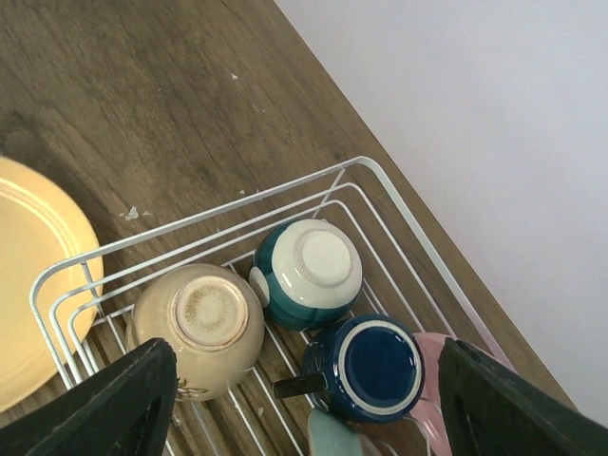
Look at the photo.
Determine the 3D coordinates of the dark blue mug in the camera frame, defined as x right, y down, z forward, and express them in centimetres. (5.0, 11.1, 28.6)
